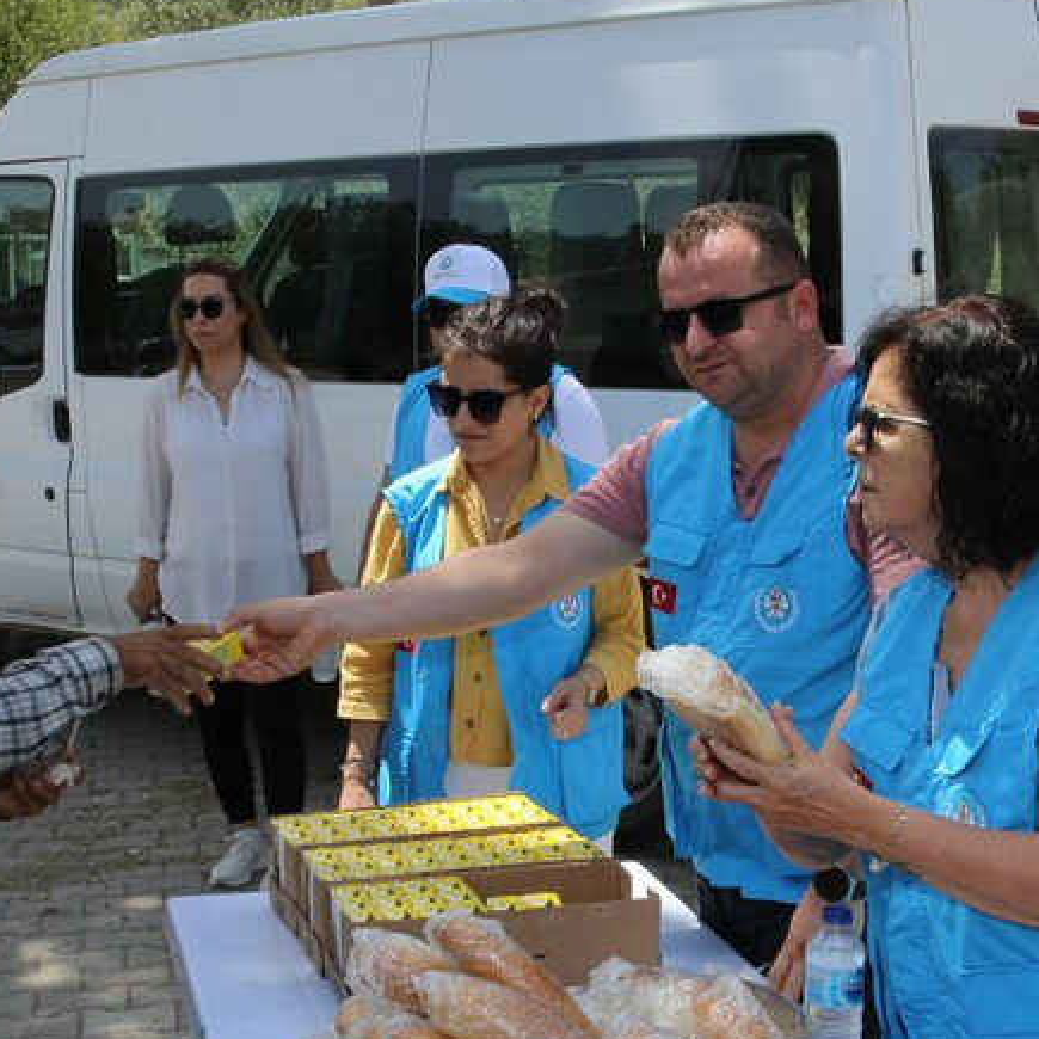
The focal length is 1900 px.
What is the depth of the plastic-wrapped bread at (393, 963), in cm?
261.7
